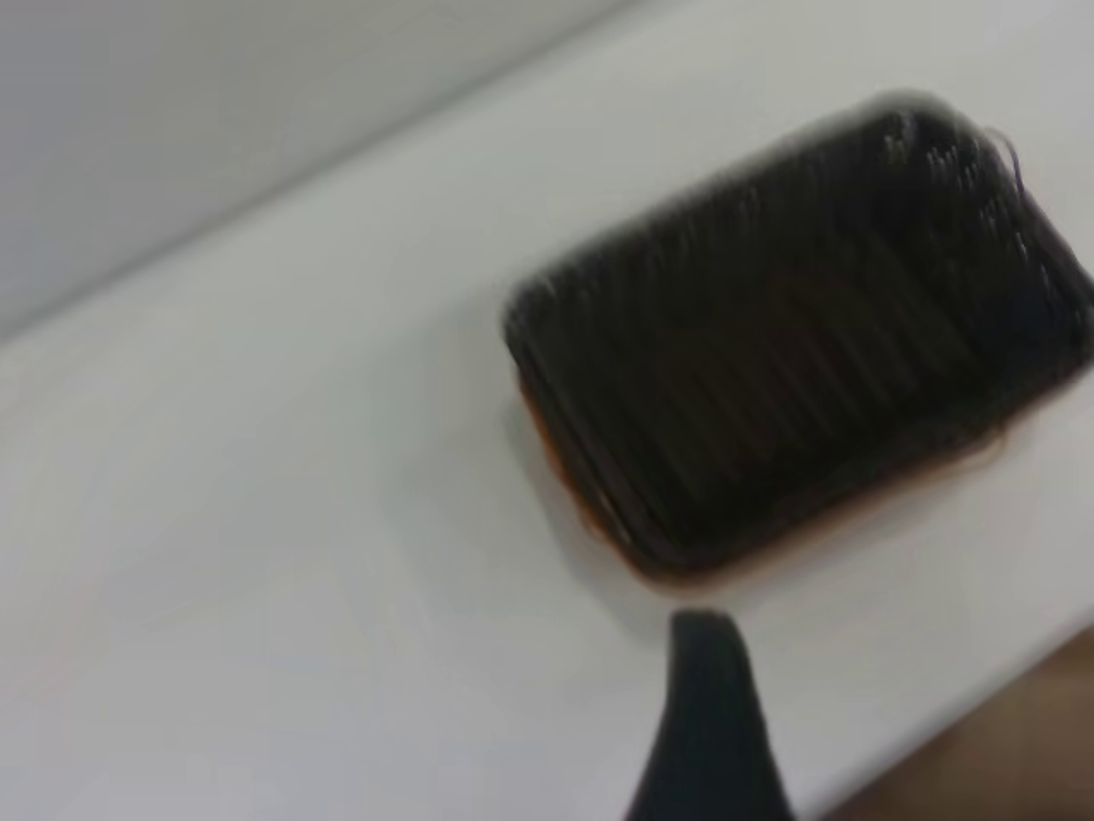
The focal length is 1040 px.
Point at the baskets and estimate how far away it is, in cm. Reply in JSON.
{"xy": [802, 342], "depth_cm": 64.1}
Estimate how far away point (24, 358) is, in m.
0.736
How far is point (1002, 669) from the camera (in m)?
0.620
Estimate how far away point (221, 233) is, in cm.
77.2
